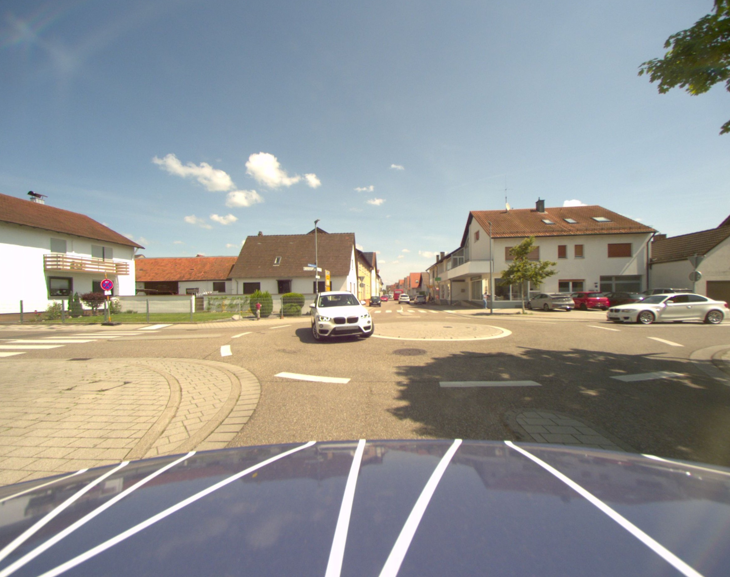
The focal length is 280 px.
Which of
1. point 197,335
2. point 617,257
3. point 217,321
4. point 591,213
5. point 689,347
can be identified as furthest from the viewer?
point 591,213

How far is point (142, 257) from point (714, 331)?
56.1 m

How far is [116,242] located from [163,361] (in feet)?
76.9

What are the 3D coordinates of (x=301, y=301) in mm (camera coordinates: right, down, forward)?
(-4603, 940, 20441)

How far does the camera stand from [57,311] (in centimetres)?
1838

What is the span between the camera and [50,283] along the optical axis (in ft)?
63.8

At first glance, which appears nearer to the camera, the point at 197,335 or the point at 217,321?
the point at 197,335

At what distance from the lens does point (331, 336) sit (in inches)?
335

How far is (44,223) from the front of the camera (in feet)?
65.9

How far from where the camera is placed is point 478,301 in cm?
3181

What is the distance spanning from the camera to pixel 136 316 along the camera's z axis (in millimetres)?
20177

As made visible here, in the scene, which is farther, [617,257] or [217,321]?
[617,257]

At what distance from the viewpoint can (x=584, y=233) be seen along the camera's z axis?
25.6 metres

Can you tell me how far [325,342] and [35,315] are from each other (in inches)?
897

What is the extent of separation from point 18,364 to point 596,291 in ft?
115

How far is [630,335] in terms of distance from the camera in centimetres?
1089

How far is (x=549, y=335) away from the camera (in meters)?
11.0

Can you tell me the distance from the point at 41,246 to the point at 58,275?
2.12 meters

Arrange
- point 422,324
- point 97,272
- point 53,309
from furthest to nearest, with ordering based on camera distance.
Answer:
1. point 97,272
2. point 53,309
3. point 422,324

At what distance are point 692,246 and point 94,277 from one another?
158 ft

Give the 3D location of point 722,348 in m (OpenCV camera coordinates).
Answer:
(10.75, 1.81, 8.55)

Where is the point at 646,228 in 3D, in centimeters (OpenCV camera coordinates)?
(2484, -529, 2543)

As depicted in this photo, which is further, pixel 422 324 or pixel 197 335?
pixel 422 324
